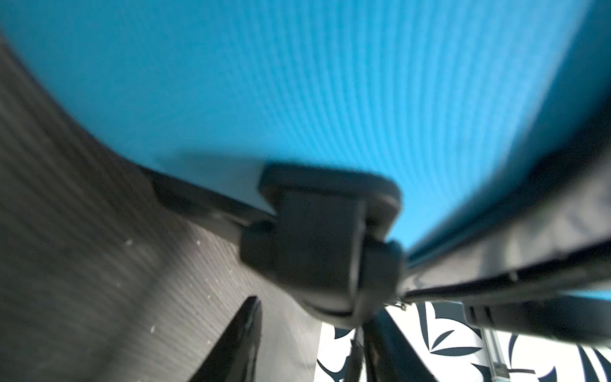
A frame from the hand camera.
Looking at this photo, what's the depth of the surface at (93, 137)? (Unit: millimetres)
64 mm
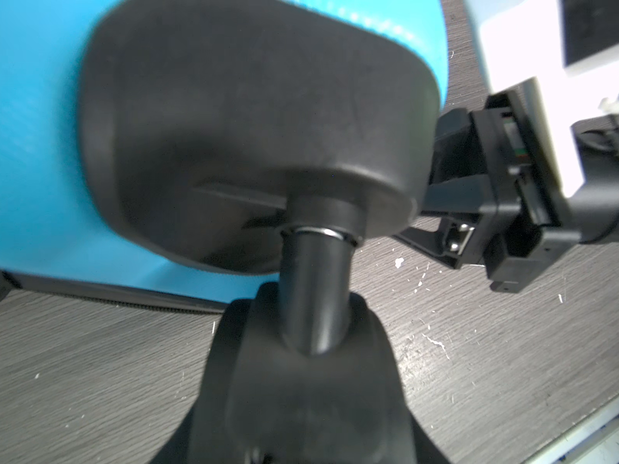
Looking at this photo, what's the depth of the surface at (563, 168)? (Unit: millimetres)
124 mm
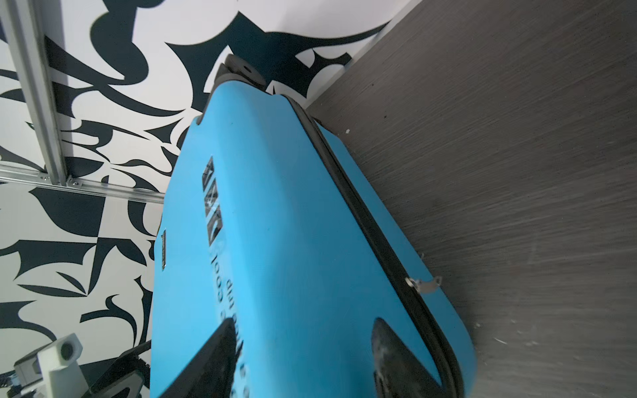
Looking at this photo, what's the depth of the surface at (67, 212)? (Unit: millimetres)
664 mm
